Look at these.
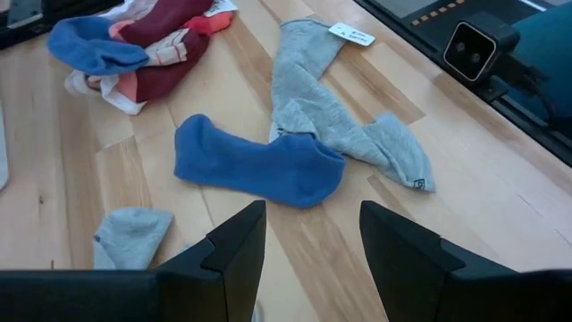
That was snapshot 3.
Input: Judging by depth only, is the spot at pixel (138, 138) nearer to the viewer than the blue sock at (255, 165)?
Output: no
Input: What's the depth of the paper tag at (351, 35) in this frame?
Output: approx. 13.1 inches
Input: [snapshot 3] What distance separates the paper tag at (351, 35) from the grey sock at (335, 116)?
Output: approx. 5.0 inches
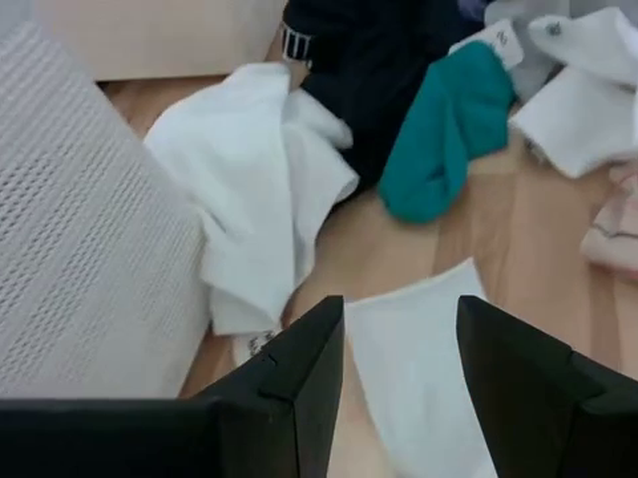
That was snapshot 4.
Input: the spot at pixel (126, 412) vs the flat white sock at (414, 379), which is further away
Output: the flat white sock at (414, 379)
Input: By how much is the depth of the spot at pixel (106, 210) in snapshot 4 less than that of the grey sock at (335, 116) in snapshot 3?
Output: 1.4 inches
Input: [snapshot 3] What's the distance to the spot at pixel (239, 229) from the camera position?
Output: approx. 3.1 inches
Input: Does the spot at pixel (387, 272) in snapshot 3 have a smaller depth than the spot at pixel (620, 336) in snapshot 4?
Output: yes
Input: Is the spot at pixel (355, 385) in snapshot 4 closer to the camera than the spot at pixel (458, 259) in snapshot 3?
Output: no
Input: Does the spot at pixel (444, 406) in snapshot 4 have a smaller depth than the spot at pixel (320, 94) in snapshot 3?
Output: yes
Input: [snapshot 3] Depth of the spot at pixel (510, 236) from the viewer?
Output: approx. 8.3 inches
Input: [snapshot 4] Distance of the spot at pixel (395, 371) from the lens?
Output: approx. 9.4 inches
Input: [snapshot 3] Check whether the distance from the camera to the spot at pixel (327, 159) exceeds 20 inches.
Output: no
